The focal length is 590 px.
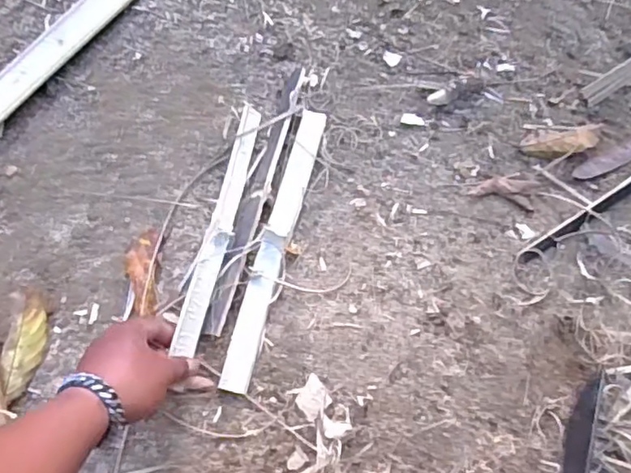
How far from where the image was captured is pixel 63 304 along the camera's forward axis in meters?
0.603

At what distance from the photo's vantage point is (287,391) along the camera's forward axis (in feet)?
1.870

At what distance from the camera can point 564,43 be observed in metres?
0.732

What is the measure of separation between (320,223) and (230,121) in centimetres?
16.2

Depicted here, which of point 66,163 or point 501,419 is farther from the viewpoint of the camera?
point 66,163

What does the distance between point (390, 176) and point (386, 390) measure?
0.775 ft

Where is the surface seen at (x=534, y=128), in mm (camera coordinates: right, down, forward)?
(256, -126, 687)

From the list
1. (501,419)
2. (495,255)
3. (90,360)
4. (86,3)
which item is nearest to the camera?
(90,360)

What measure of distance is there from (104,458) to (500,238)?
1.492 ft

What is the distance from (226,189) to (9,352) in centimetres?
26.6

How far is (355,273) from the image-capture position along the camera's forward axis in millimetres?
617

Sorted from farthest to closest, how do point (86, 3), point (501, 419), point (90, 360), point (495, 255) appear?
point (86, 3) > point (495, 255) > point (501, 419) > point (90, 360)

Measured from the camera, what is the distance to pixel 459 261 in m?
0.623

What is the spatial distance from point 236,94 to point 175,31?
0.118 m

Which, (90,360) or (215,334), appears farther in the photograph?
(215,334)

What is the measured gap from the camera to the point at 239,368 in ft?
1.873

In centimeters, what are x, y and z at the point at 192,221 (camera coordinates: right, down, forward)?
(-13.3, -1.6, 63.5)

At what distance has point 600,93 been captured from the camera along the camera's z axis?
702 millimetres

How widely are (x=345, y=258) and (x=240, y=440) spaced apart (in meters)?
0.209

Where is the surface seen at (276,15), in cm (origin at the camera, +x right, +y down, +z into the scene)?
(-4.8, -27.6, 73.6)

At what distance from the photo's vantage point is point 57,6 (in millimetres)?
741

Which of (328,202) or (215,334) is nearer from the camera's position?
(215,334)

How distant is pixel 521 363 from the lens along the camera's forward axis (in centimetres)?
58.8
